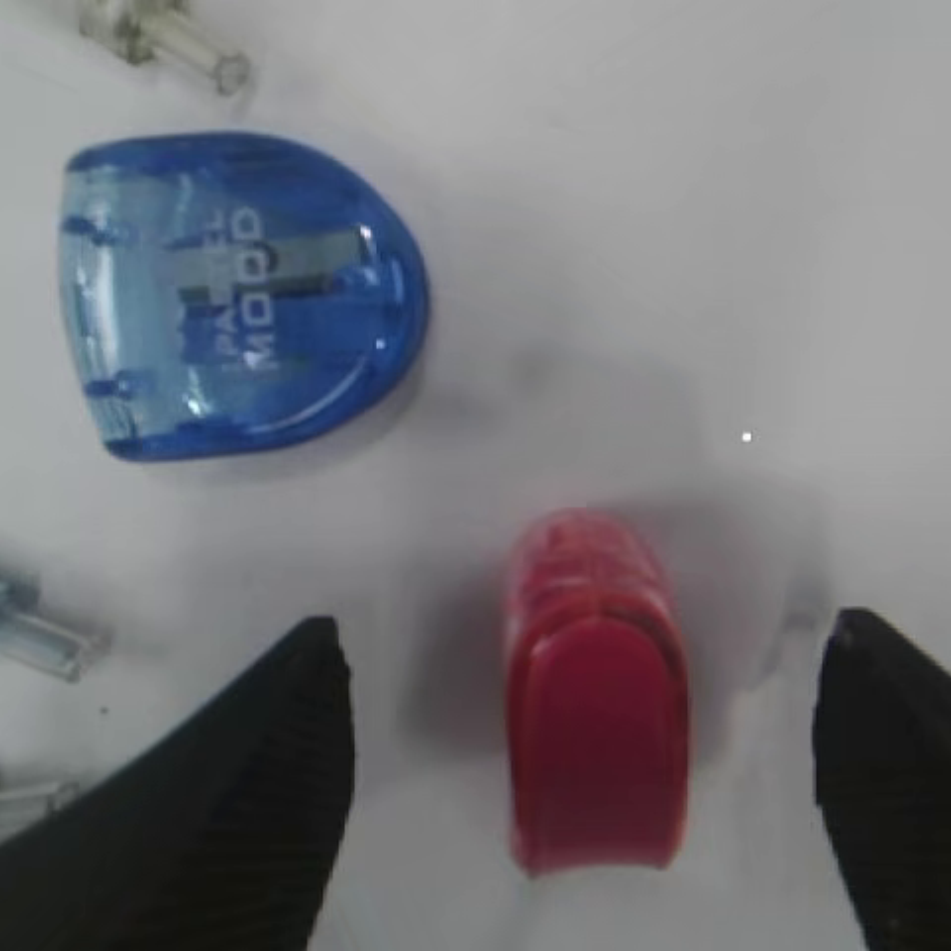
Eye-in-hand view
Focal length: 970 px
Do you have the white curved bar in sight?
nope
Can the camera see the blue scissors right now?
nope
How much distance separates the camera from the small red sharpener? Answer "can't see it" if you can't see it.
9.9 cm
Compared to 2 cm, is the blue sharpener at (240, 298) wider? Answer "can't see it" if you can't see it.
yep
